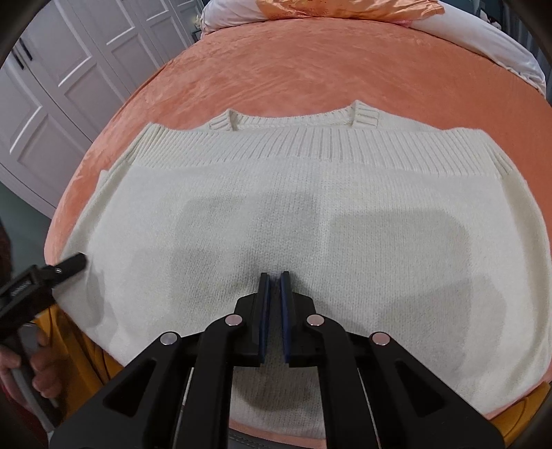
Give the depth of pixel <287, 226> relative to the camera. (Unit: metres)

0.130 metres

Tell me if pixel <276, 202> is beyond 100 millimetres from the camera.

Yes

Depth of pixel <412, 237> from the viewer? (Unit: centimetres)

11.3 centimetres

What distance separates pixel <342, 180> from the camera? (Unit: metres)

0.138 metres

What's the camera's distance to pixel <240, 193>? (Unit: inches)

5.9 inches

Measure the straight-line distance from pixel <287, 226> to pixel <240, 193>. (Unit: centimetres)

4.5 centimetres

